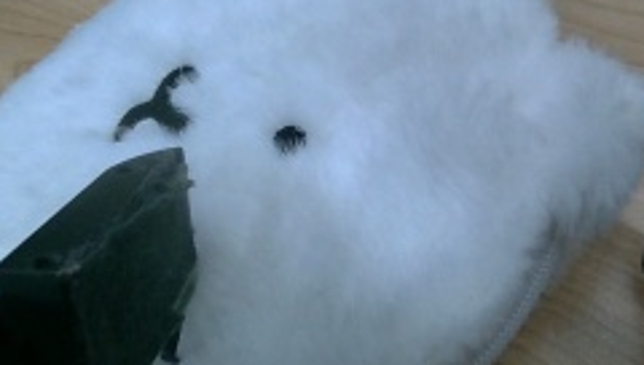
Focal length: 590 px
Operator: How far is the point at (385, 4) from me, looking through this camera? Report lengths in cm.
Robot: 10.8
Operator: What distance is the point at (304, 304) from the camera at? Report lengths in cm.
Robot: 9.1
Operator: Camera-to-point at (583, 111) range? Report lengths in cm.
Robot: 8.3
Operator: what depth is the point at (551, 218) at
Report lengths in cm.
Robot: 8.2
